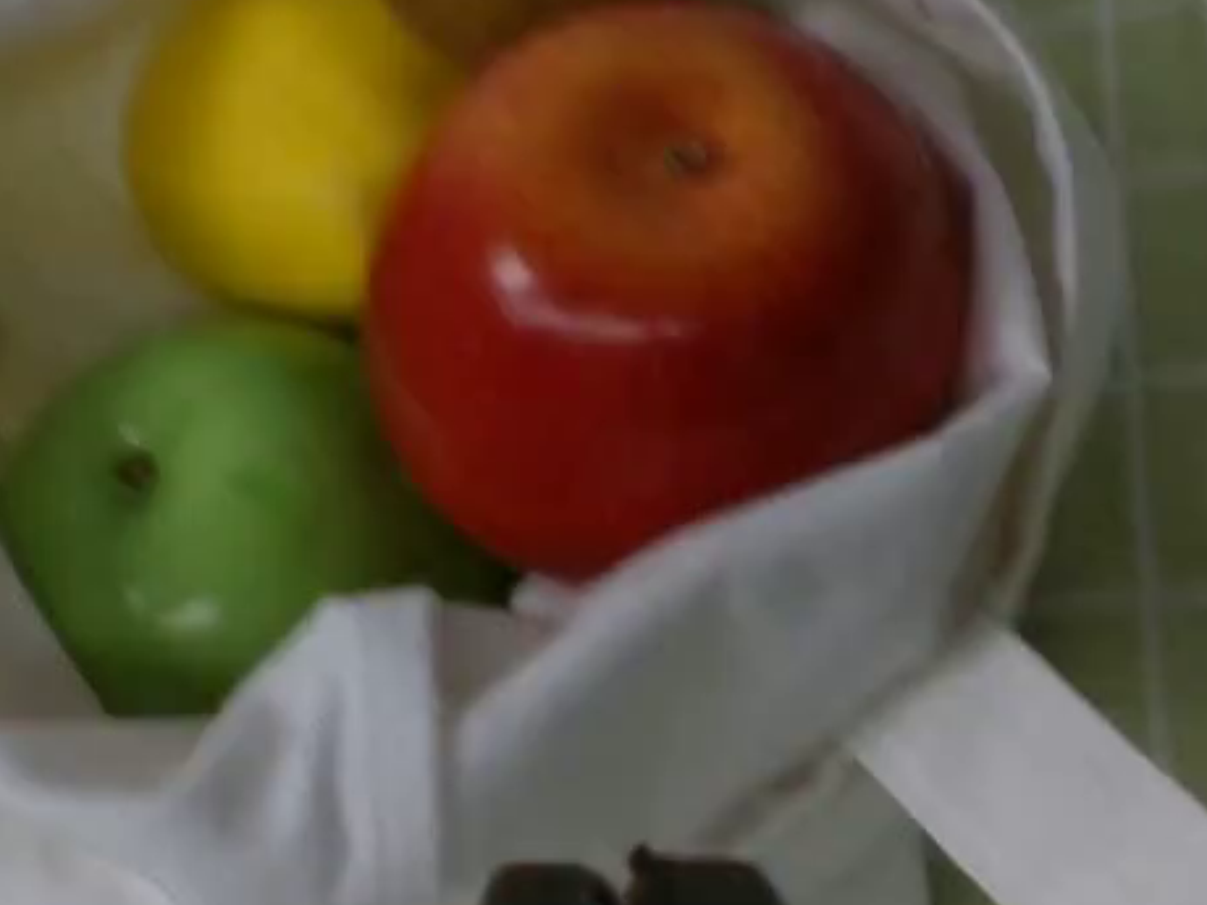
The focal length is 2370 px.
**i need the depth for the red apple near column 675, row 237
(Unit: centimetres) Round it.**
Maybe 28 cm.

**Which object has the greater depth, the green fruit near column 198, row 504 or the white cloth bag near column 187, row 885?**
The green fruit, I'd say.

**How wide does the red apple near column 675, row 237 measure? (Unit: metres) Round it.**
Somewhere near 0.08 m.

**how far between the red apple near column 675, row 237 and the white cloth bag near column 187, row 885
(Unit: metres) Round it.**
Approximately 0.09 m.

